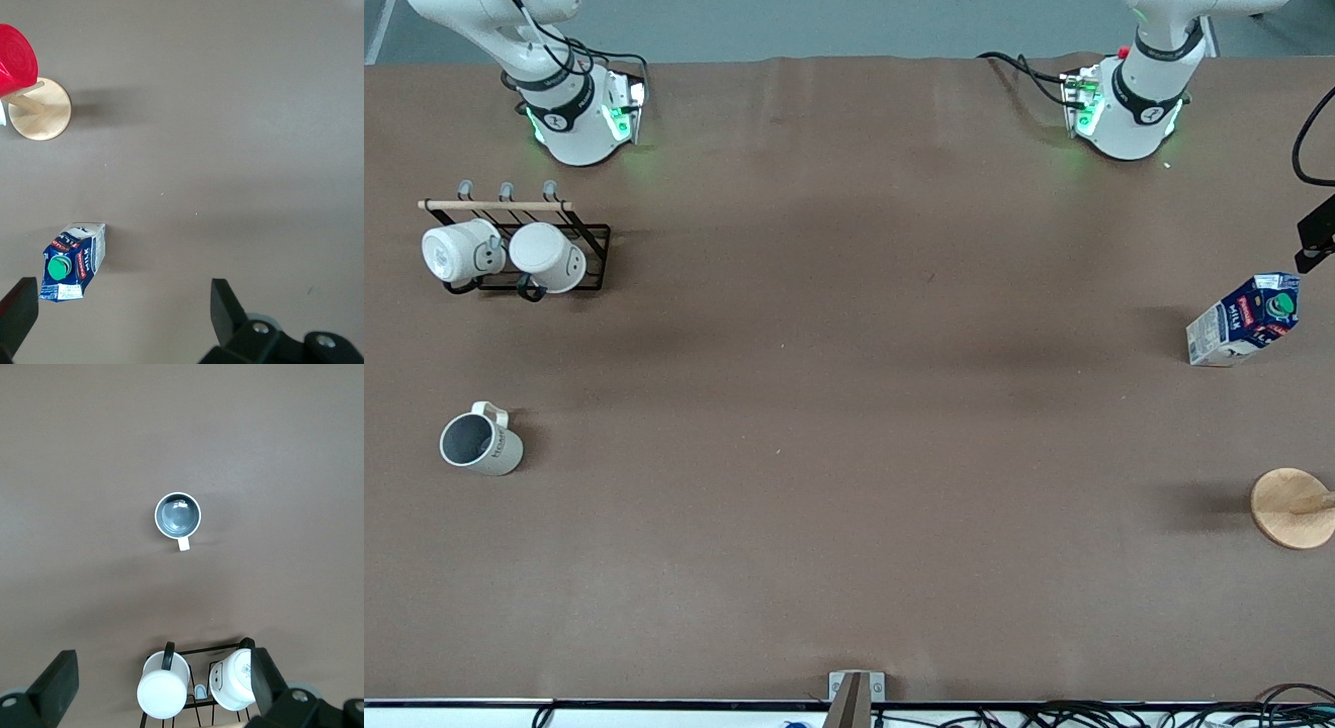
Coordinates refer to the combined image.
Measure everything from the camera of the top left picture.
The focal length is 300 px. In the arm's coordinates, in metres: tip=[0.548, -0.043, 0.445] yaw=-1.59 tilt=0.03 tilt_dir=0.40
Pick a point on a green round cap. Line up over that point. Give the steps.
Green round cap: pixel (57, 268)
Spot straight below the gripper: (141, 201)
Offset right in the image ≈ -0.120 m
Offset up in the image ≈ -0.073 m
Image right, in the arm's axes = (cos(yaw), sin(yaw)) = (cos(-1.59), sin(-1.59)) = (-0.019, -1.000)
Image up, in the arm's axes = (-sin(yaw), cos(yaw)) = (1.000, -0.019)
Move = offset right × image right + offset up × image up = -0.120 × (-0.019, -1.000) + (-0.073) × (1.000, -0.019) = (-0.071, 0.121) m
Goal = tip + move = (0.548, -0.043) + (-0.071, 0.121) = (0.477, 0.078) m
Distance to move = √((-0.071)² + 0.121²) = 0.140 m
Lined up already (within 0.02 m)? 0.140 ≥ 0.02, so no
